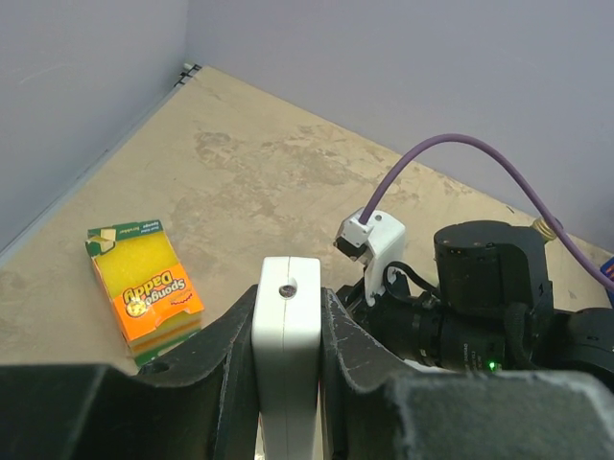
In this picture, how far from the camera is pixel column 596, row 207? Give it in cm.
about 73cm
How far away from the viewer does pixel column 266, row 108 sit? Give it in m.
about 0.67m
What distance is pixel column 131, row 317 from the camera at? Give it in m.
about 0.33m
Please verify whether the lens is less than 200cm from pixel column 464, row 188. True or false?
true
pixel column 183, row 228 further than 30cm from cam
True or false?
true
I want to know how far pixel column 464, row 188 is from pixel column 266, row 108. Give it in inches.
about 16in
